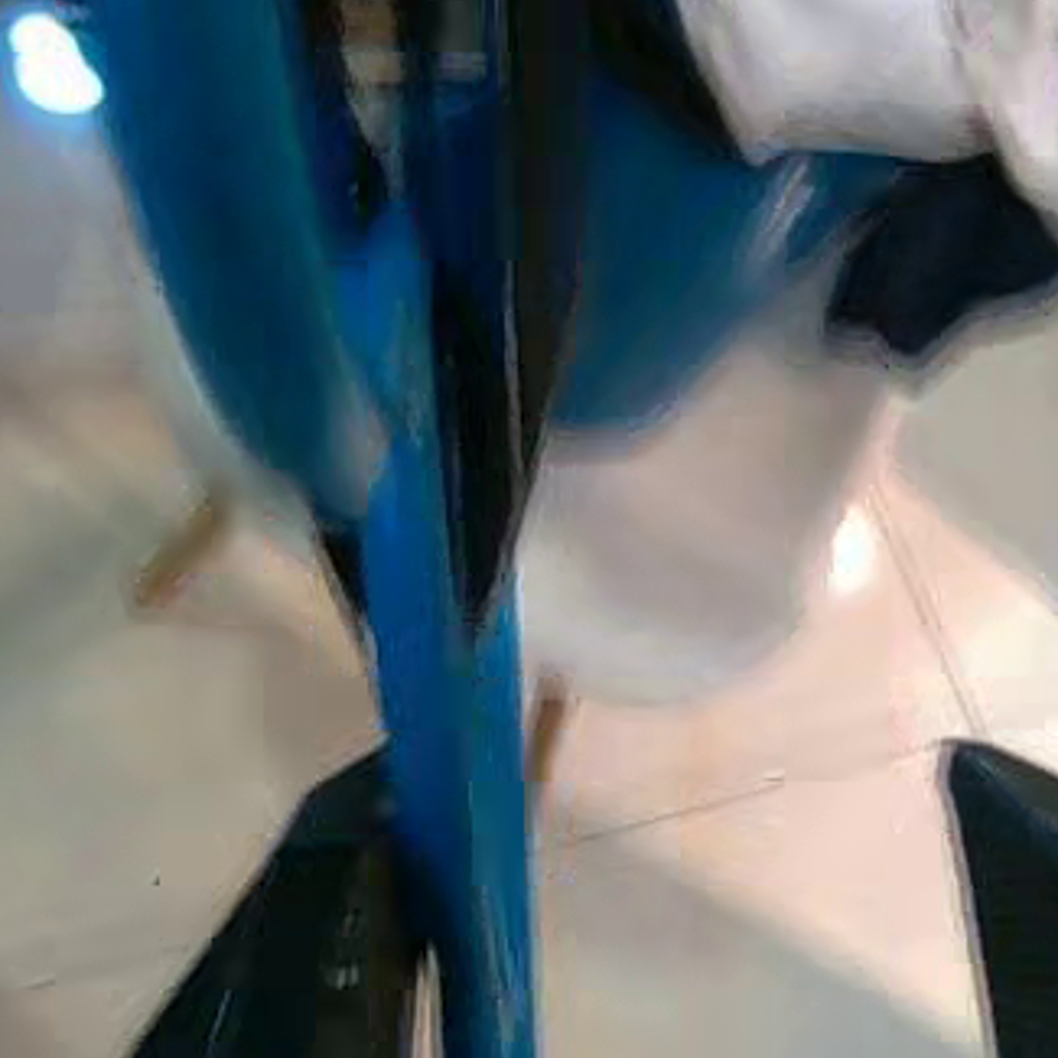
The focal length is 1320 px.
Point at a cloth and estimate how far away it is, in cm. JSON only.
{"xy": [955, 249], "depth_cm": 52.6}
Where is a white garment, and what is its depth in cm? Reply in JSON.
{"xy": [906, 14], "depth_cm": 48.4}
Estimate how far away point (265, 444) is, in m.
0.07
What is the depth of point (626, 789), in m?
1.08
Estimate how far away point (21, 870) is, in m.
0.92
